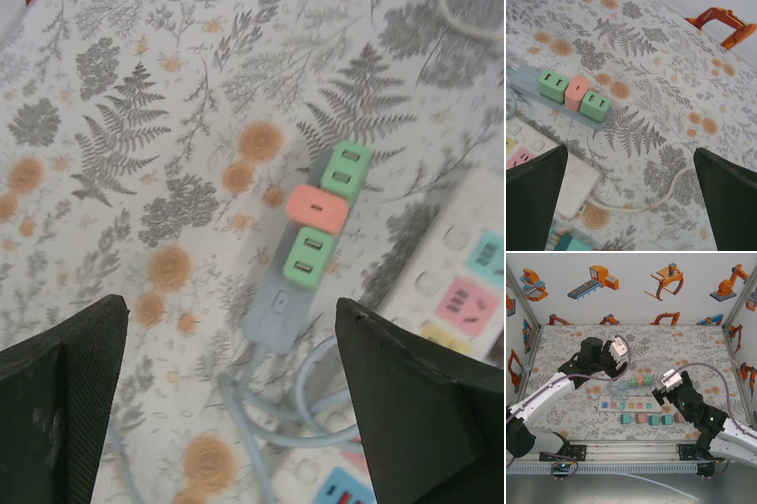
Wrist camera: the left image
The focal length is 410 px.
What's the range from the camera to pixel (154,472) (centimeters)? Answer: 35.1 cm
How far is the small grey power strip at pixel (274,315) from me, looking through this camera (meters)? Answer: 0.333 m
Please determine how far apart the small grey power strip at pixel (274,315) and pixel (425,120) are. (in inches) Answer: 8.7 in
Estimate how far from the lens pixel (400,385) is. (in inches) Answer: 3.6 in
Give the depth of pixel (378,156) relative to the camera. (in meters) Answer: 0.374 m
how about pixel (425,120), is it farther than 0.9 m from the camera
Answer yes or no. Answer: No
